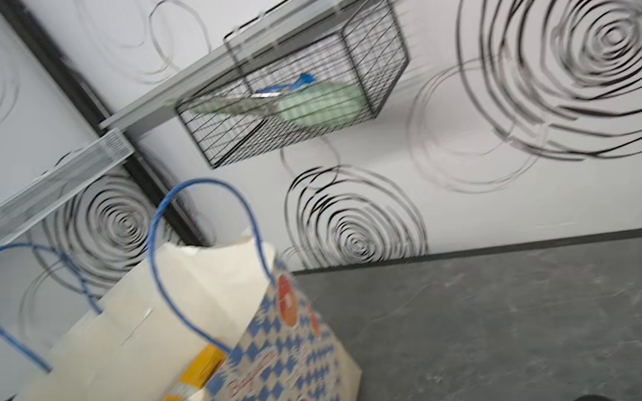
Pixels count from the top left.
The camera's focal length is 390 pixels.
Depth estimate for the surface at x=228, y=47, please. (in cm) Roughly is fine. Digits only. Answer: 63
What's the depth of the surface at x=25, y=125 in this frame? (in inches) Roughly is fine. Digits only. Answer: 32
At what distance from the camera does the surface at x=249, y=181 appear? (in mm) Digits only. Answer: 858
